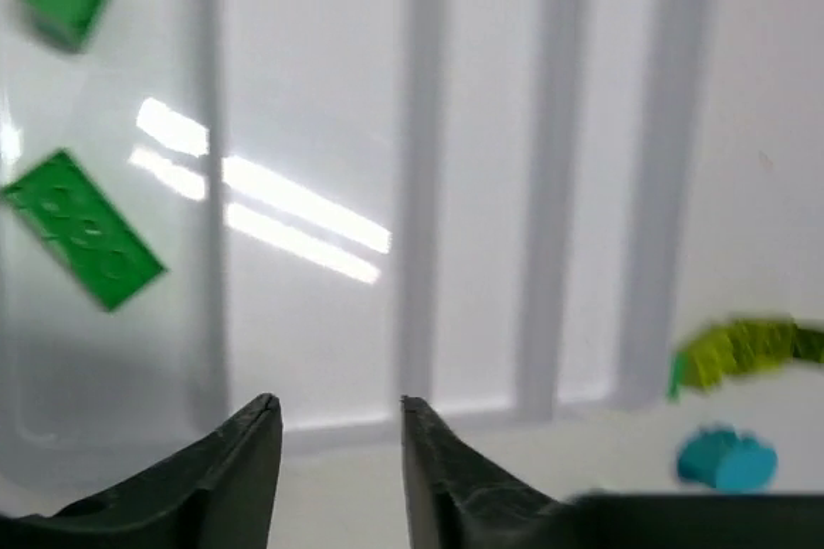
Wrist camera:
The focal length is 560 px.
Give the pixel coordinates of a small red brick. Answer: Not in this picture.
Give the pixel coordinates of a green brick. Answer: (84, 230)
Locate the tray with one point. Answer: (406, 213)
